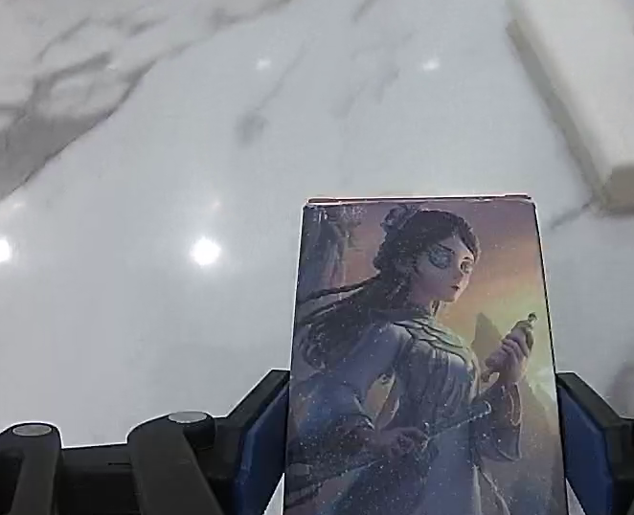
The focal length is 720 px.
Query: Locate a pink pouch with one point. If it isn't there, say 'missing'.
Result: missing
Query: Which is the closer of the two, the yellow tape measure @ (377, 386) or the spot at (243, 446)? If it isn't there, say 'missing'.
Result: missing
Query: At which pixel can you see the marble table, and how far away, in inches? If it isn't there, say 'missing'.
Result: (93, 112), 13.7 in
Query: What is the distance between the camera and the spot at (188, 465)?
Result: 3.6 in
